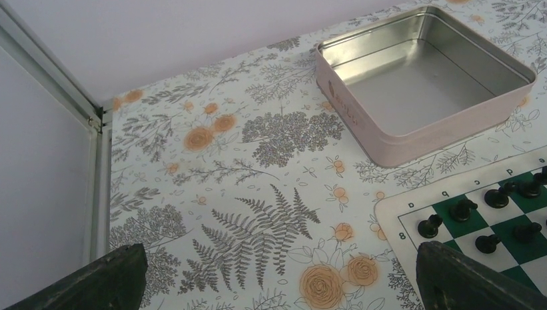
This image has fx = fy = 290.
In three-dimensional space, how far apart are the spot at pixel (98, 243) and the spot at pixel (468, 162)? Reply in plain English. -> Straight-line distance, the spot at pixel (98, 243) to the spot at pixel (468, 162): 432mm.
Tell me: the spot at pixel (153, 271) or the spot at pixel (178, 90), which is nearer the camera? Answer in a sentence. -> Depth-wise, of the spot at pixel (153, 271) and the spot at pixel (178, 90), the nearer is the spot at pixel (153, 271).
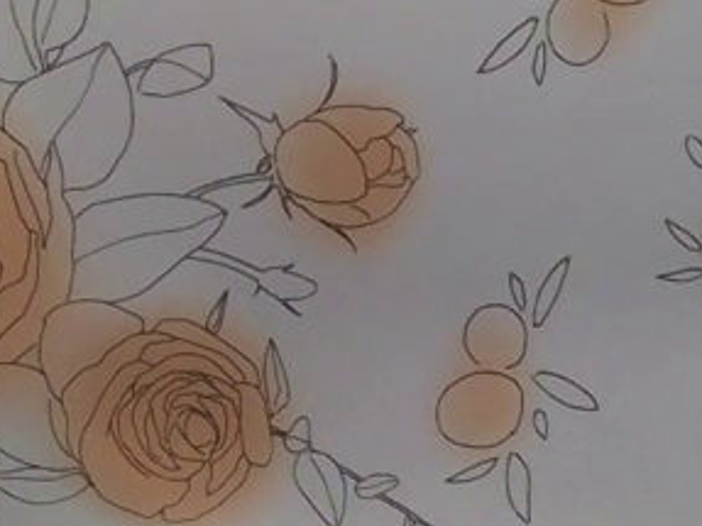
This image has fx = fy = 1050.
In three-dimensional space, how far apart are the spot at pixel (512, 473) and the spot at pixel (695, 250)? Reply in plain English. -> Straight-line distance, the spot at pixel (512, 473) to the spot at pixel (695, 250): 40mm.
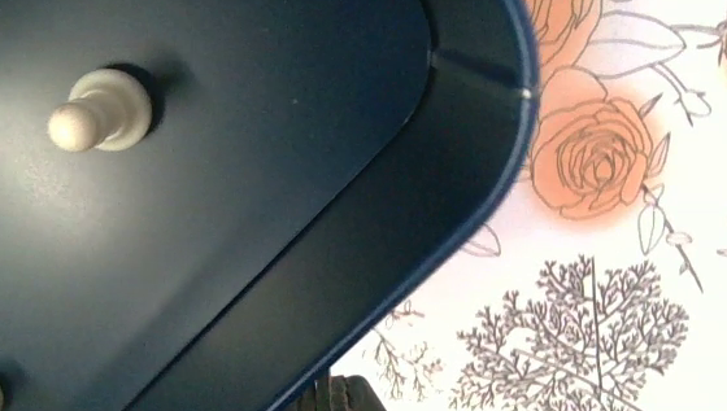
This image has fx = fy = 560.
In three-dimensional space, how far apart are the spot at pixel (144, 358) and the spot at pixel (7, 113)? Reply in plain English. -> Straight-line distance, the spot at pixel (144, 358) to the spot at pixel (7, 113): 63mm.
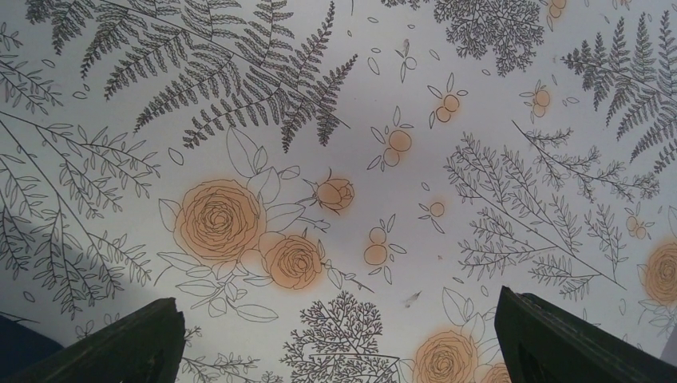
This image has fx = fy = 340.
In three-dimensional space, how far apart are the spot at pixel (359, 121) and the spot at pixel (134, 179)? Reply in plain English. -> Straight-line distance, the spot at pixel (359, 121) to the spot at pixel (134, 179): 109mm.
